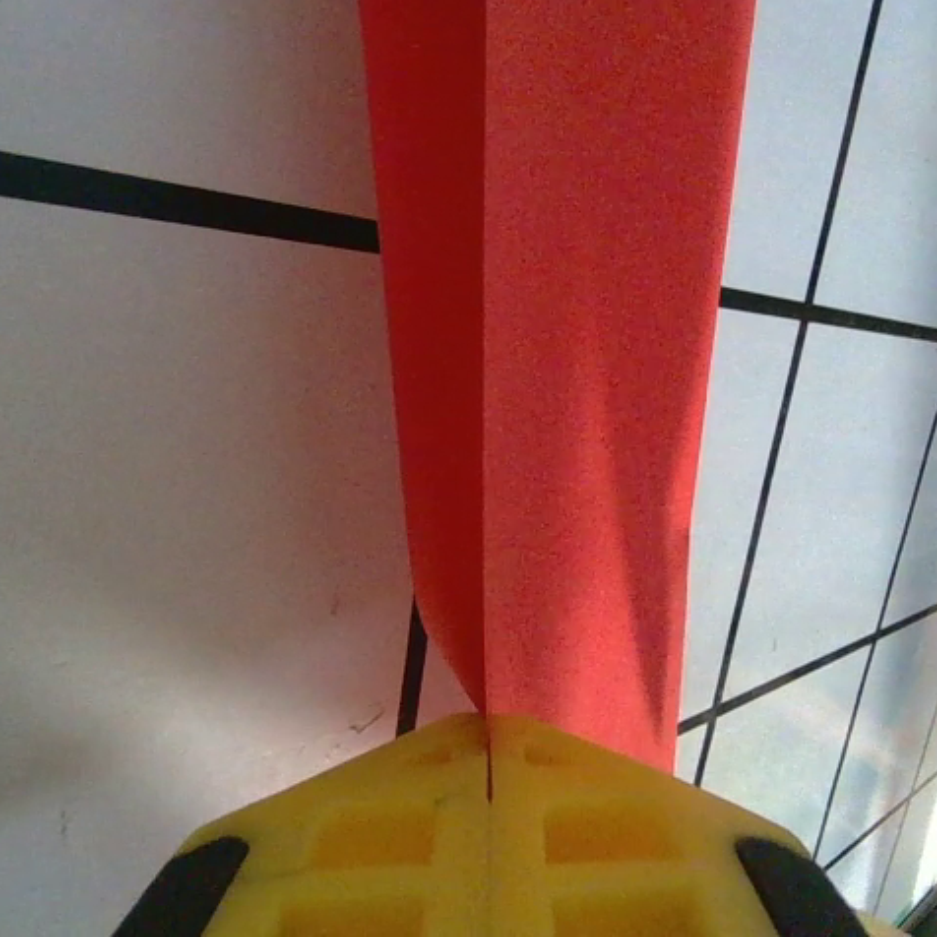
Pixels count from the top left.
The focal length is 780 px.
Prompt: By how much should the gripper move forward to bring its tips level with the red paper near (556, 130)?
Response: It's 4.8 cm.

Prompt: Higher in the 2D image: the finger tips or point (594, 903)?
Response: The finger tips are higher in the 2D image.

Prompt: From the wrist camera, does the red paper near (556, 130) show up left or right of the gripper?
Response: Should be right.

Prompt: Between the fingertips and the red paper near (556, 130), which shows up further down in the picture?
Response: In the picture, the fingertips appear further down.

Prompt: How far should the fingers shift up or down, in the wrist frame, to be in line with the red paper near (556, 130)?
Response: A correction of 6.7 cm up.

